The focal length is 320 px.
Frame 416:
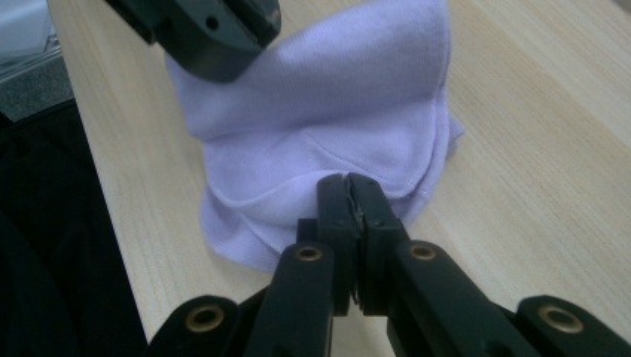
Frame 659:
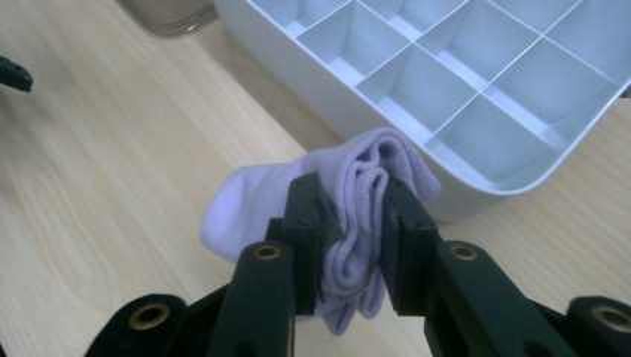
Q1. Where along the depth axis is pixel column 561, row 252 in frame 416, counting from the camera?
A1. Maybe 11.3 cm.

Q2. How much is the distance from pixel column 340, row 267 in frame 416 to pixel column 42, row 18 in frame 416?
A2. Estimated: 122.7 cm.

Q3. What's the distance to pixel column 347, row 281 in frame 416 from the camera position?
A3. I'd say 6.9 cm.

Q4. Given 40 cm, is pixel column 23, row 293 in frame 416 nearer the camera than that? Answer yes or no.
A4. yes

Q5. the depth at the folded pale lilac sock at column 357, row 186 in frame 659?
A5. Somewhere near 8.6 cm.

